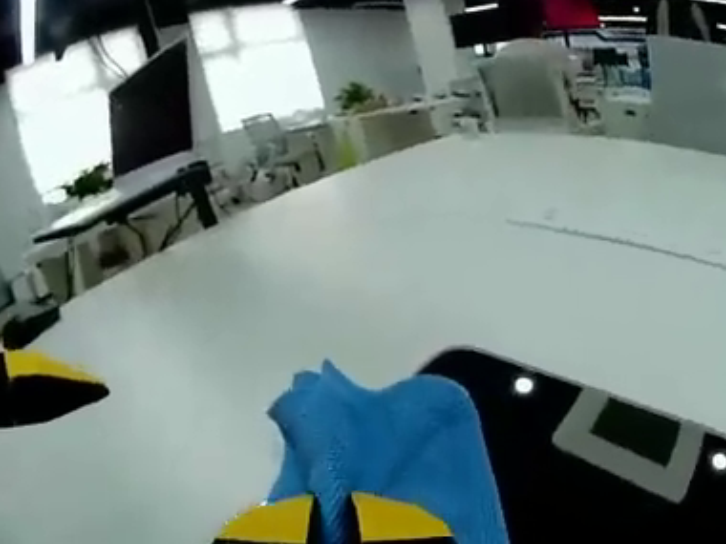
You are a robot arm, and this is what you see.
**For this image, determine the depth of pixel 482,161. Give it in cm. Round it. Number only.**
69

**Distance of pixel 430,417 from the lens in cm? Round it. Number only.**
13

**I'd like to know the distance between pixel 404,35 and pixel 283,46. Give it in cm. Round it. Number only.**
227

**Quick one: depth of pixel 404,35 in cm? Round it. Number only.**
587

**depth of pixel 54,18
Give it in cm. Round it. Number only.**
251

**Is the distance from the camera to pixel 283,46 smaller than the distance from the camera to pixel 205,417? Write 1 for yes and 0 for no.**
0

**Estimate depth: pixel 155,105. Give it in cm. Round it. Number only.**
66

**Pixel 205,417 is how far from pixel 482,161 in cm? Round it. Number only.**
64

